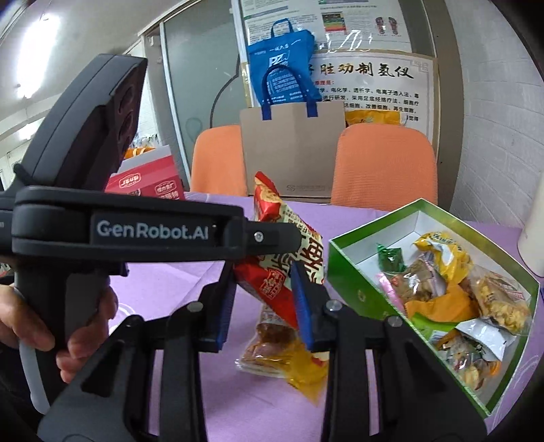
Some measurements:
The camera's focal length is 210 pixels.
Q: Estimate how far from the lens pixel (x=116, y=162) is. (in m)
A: Approximately 0.101 m
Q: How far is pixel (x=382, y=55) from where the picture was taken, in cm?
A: Approximately 59.2 cm
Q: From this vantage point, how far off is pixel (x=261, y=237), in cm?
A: Approximately 9.2 cm
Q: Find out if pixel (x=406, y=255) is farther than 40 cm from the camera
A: No
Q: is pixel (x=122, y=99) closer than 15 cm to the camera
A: Yes
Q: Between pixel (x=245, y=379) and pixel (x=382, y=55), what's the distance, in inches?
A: Approximately 43.0 in
